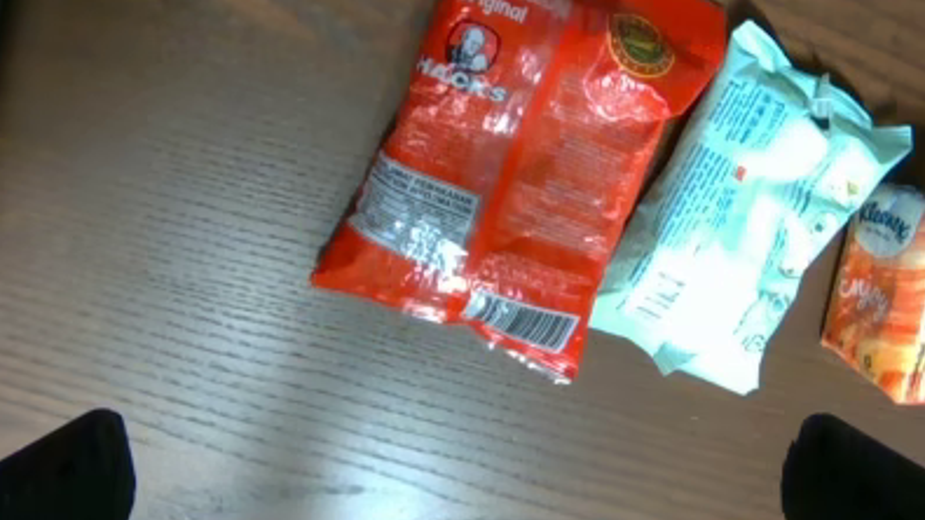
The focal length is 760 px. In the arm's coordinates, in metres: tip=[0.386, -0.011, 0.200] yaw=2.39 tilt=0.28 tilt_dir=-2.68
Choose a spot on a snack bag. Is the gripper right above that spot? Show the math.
Snack bag: at (570, 57)
Going straight down, the gripper lands at: (398, 186)
Gap right in the picture ~ 0.058 m
Gap up in the picture ~ 0.045 m
Picture right, in the arm's axes = (cos(yaw), sin(yaw)) = (cos(2.39), sin(2.39)) = (-0.731, 0.683)
Picture up, in the arm's axes = (-sin(yaw), cos(yaw)) = (-0.683, -0.731)
Move = gap right * picture right + gap up * picture up = 0.058 * (-0.731, 0.683) + 0.045 * (-0.683, -0.731) = (-0.073, 0.007) m
Target = tip + move = (0.386, -0.011) + (-0.073, 0.007) = (0.313, -0.004) m
Length of the move = sqrt((-0.073)**2 + 0.007**2) = 0.073 m
Lined up (within 0.02 m)? 0.073 >= 0.02, so no
